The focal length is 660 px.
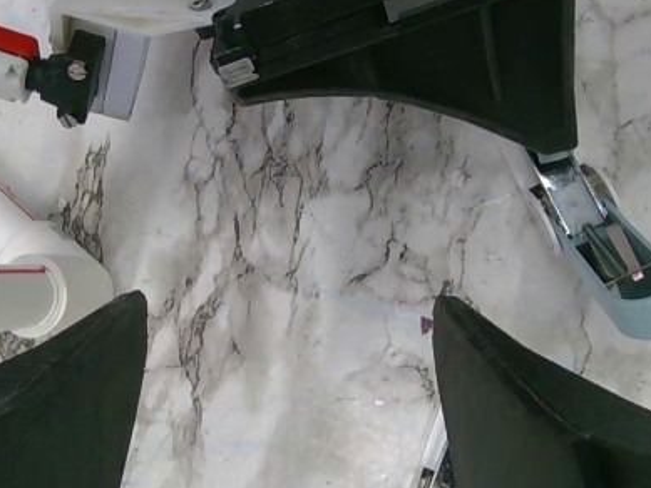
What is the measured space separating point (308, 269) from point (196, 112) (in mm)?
89

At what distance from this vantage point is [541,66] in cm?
19.5

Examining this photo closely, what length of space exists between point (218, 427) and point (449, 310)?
18.8cm

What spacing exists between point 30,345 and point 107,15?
0.19 metres

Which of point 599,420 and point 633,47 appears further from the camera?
point 633,47

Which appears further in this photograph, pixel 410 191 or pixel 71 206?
pixel 71 206

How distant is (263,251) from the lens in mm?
290

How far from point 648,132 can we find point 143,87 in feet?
0.72

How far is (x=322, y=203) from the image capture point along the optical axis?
0.934 feet

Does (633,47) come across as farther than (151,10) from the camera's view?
Yes

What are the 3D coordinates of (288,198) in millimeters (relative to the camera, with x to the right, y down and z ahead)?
(-16, -20, 288)

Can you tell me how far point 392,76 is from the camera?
0.20 metres

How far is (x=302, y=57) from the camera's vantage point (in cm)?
17.5

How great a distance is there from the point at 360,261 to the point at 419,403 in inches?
2.51

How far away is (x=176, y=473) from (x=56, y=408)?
0.712 feet

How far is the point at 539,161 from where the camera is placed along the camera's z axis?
247mm

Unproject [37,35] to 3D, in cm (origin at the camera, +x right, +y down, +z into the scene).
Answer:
(-14.2, -10.2, 31.7)

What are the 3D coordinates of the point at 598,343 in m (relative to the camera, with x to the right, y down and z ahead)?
(0.107, 0.039, 0.260)

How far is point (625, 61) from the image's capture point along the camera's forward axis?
0.26 m

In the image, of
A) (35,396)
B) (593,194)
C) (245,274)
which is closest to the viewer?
(35,396)

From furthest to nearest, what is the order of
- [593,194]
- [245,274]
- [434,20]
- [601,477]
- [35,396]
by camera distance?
[245,274] → [593,194] → [434,20] → [35,396] → [601,477]

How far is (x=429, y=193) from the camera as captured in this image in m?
0.28

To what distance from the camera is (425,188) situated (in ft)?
0.90
